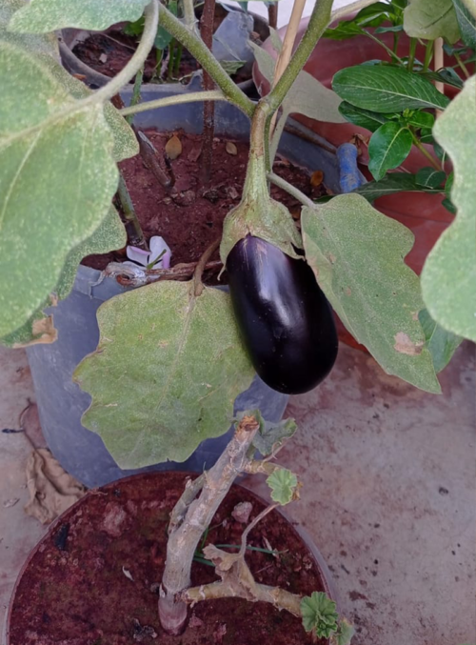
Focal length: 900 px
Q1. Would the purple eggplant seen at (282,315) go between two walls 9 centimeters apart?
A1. Yep

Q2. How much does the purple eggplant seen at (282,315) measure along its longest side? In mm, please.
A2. My estimate is 115 millimeters.

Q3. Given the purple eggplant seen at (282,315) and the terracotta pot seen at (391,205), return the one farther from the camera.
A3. It would be the terracotta pot.

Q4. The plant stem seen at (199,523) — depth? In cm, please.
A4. It's 63.1 centimeters away.

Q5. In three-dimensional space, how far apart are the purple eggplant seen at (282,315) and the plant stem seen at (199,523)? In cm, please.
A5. The distance is about 15.6 centimeters.

